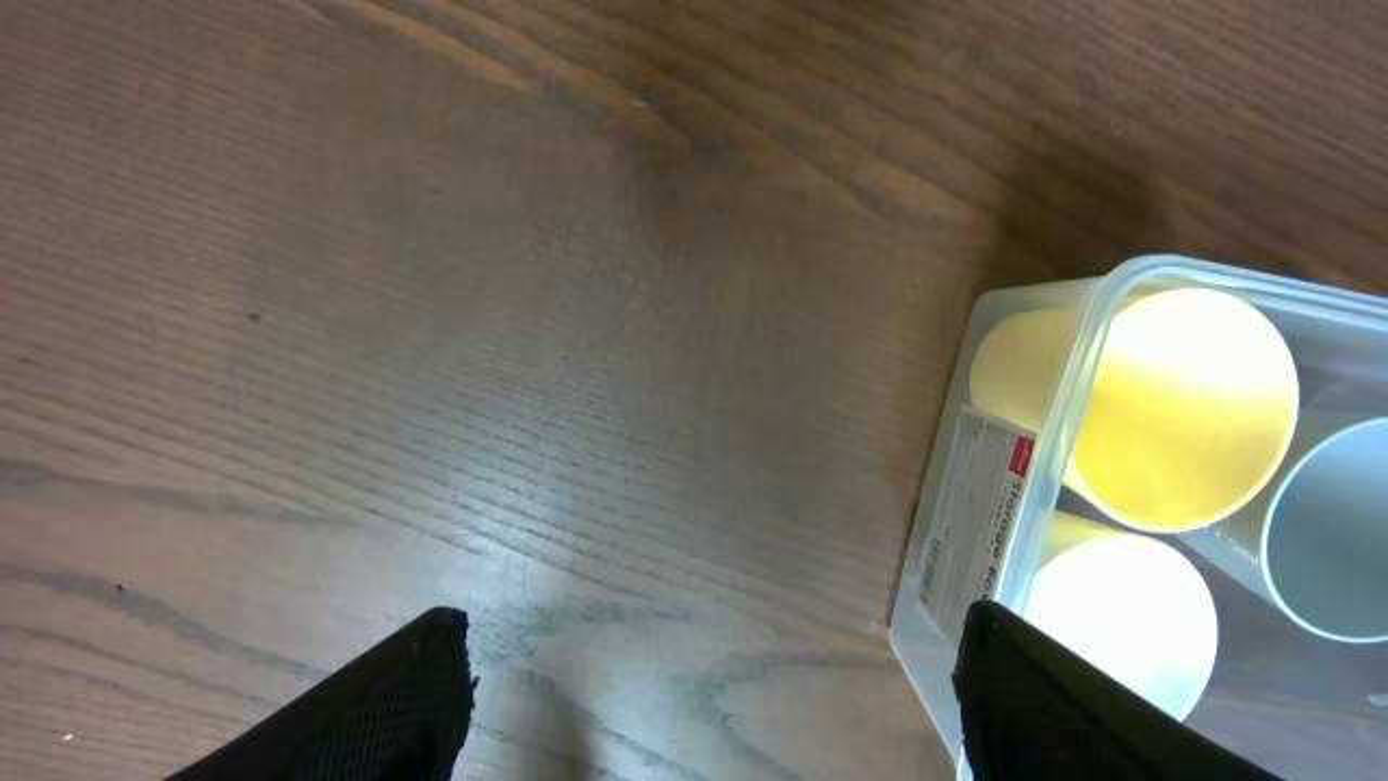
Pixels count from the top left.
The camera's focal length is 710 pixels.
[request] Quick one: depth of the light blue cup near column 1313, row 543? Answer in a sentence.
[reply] I'd say 24.6 cm.
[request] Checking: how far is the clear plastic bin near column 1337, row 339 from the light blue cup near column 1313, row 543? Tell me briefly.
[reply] 7.4 cm or so.
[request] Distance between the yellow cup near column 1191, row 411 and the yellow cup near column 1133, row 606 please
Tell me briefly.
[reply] roughly 6.9 cm
